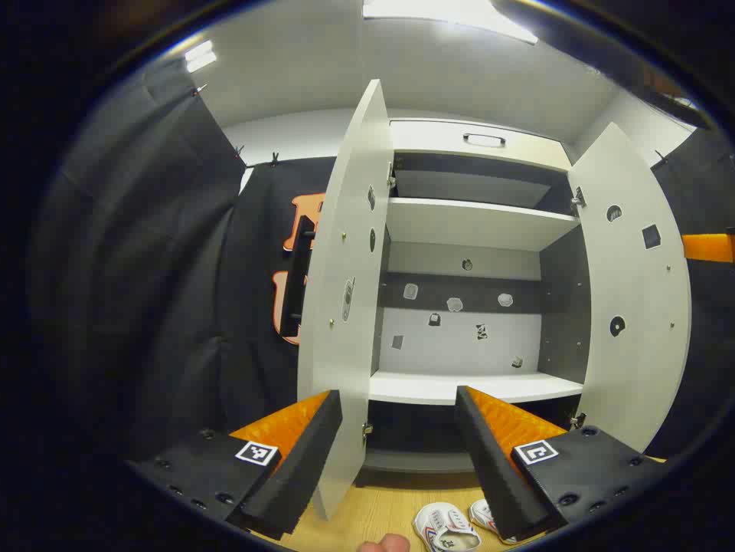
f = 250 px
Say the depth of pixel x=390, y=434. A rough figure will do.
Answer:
0.52 m
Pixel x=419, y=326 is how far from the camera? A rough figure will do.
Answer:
0.68 m
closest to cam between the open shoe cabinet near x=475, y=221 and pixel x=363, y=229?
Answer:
Pixel x=363, y=229
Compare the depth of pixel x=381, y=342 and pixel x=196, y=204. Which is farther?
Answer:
Pixel x=196, y=204
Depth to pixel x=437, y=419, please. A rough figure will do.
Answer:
0.60 m
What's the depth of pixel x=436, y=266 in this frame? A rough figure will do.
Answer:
0.70 m
